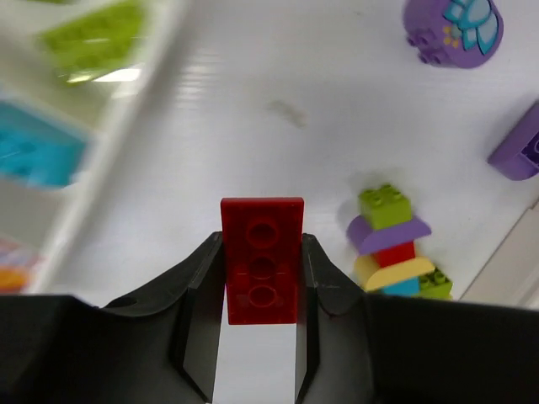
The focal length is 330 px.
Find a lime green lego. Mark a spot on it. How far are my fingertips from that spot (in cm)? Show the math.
Where the fingertips would meet: at (256, 242), depth ~ 14.9 cm
Lime green lego: at (93, 40), depth ~ 20.0 cm
Forward = object depth - fingertip depth = 20.0 - 14.9 = 5.1 cm
Right of the fingertips ~ -10.1 cm
Down from the fingertips ~ -11.7 cm
Total distance = sqrt(forward**2 + right**2 + down**2) = sqrt(5.1**2 + (-10.1)**2 + (-11.7)**2) = 16.3 cm
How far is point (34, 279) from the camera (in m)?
0.25
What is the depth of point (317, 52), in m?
0.23
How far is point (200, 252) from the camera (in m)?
0.12
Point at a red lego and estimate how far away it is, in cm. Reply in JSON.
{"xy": [261, 260], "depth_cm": 13.6}
